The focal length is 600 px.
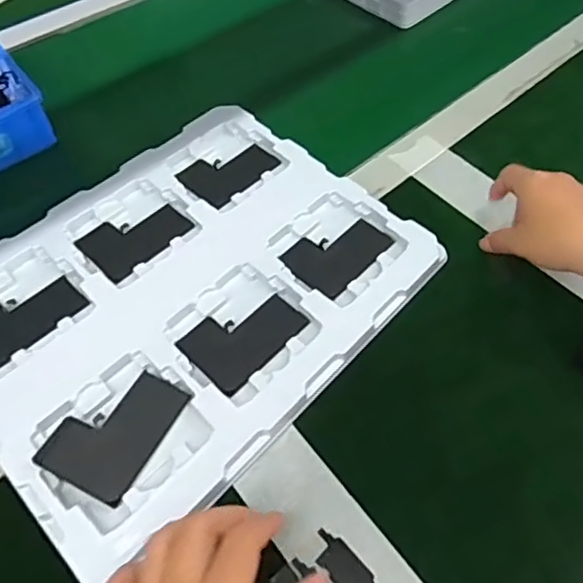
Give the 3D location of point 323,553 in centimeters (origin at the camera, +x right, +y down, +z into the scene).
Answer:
(2.2, 15.1, 38.9)

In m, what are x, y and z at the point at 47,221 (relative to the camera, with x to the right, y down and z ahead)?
(-0.203, -0.063, 0.539)

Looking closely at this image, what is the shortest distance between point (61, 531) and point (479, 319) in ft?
0.98

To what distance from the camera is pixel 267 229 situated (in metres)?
0.51

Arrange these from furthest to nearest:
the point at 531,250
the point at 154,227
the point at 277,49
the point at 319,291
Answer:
1. the point at 277,49
2. the point at 154,227
3. the point at 319,291
4. the point at 531,250

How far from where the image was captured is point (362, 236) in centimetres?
50.3

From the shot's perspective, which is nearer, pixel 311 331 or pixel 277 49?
pixel 311 331

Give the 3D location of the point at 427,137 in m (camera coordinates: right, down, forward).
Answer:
(0.134, -0.151, 0.562)

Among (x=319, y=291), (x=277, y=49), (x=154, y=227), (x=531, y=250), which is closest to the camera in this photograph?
(x=531, y=250)

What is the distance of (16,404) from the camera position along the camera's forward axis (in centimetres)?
44.8

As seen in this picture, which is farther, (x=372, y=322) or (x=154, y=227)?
(x=154, y=227)

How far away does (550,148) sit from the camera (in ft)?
1.80

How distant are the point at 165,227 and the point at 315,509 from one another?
26.0cm

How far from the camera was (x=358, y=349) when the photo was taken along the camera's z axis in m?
0.45

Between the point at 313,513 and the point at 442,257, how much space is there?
0.21m

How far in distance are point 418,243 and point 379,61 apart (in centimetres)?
32.8

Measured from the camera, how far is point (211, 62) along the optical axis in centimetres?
74.1

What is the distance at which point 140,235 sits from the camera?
530mm

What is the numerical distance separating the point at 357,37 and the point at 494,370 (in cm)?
47.6

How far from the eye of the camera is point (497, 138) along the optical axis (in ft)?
1.91

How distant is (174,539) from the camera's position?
1.154ft

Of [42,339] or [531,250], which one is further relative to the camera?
[42,339]

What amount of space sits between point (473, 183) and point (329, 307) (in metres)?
0.18
